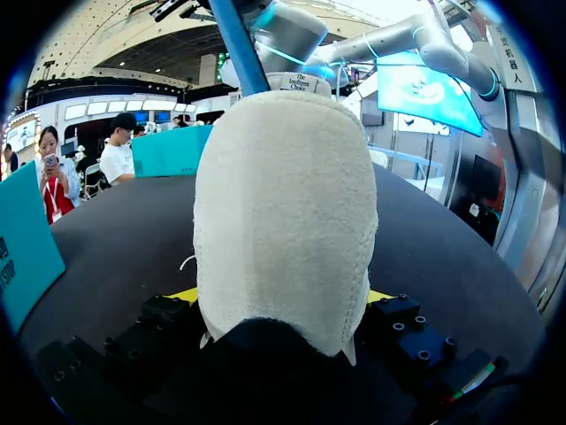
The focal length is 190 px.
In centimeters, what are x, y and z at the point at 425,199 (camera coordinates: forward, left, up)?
(37.2, -36.8, 4.4)

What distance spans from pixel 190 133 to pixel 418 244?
0.541 m

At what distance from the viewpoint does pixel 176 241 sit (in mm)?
191

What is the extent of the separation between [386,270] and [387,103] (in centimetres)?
171.6

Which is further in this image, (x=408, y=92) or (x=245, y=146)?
(x=408, y=92)

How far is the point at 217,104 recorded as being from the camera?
5925 millimetres

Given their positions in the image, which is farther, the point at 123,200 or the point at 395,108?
the point at 395,108

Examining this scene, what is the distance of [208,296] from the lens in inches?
2.47

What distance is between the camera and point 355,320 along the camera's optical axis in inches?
2.42

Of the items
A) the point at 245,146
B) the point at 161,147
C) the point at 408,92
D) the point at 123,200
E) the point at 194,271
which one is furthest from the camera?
the point at 408,92

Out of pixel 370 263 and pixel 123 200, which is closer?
pixel 370 263

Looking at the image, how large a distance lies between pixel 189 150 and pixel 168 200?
0.205m

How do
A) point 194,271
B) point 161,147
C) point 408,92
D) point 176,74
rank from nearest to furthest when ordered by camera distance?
1. point 194,271
2. point 161,147
3. point 408,92
4. point 176,74

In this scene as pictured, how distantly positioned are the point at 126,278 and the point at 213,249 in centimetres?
15.1

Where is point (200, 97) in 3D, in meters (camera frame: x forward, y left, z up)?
(5.881, 3.247, 4.768)

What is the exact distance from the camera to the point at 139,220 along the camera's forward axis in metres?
0.232

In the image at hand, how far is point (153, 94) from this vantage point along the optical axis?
188.20 inches

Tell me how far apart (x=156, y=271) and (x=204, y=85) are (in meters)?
8.256

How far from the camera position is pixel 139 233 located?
0.198 m

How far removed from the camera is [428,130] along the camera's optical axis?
2.558m

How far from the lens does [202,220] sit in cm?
6.2

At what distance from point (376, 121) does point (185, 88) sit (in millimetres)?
7458

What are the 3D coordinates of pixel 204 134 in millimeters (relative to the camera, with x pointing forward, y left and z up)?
(447, 210, 227)
